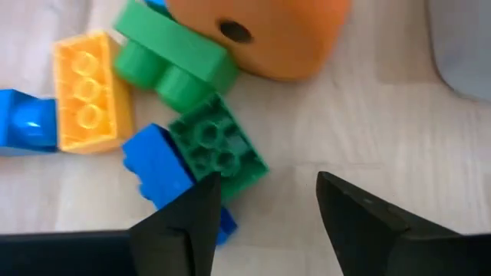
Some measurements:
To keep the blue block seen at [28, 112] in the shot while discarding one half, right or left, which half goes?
right
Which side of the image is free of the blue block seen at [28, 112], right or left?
right
